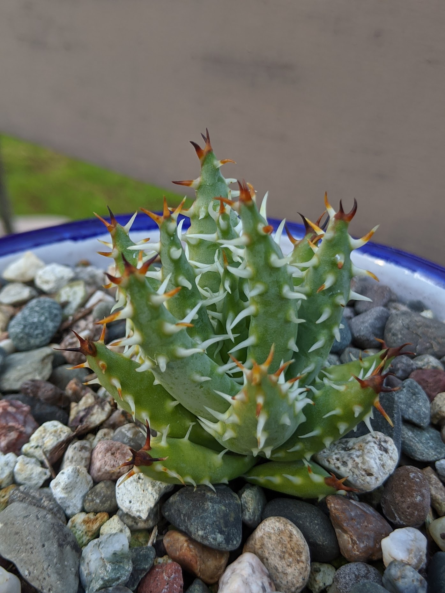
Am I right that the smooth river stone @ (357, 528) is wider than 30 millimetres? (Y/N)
N
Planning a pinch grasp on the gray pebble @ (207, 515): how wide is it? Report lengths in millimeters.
Approximately 13 millimetres
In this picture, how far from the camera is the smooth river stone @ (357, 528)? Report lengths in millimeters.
Approximately 166 millimetres
